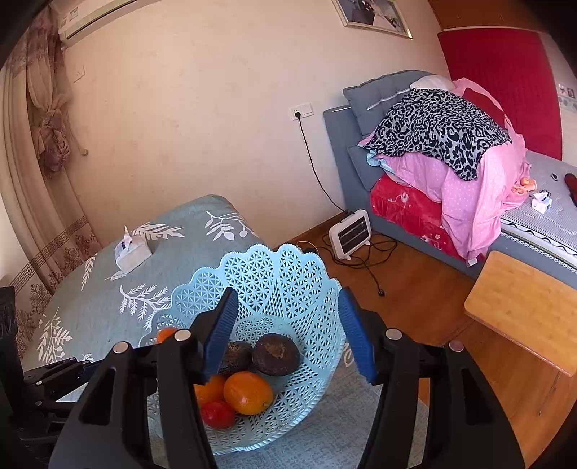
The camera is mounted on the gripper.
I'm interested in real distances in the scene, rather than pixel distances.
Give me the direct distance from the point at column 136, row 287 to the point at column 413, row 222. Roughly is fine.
50 inches
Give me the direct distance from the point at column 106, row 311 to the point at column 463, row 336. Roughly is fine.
50 inches
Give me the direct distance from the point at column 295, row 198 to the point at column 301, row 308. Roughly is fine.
54 inches
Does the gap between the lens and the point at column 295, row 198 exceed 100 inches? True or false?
false
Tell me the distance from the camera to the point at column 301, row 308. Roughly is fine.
8 inches
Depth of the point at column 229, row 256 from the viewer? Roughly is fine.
10 inches
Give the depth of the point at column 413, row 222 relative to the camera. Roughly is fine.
43 inches
